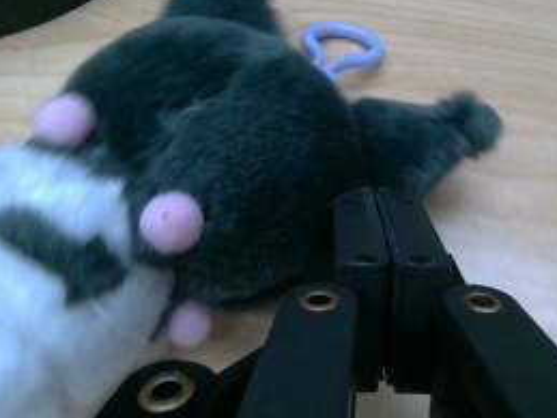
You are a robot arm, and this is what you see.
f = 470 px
**does the point at x=106, y=369 sit further than 5 centimetres away from the lens
(yes/no)**
Yes

**Could you estimate how far the point at x=24, y=322 is from the camera? Reply in plain English.**
Close to 7.8 centimetres.

**Out of the point at x=543, y=20 and the point at x=304, y=300, which is closer in? Reply in plain English.**
That would be the point at x=304, y=300.

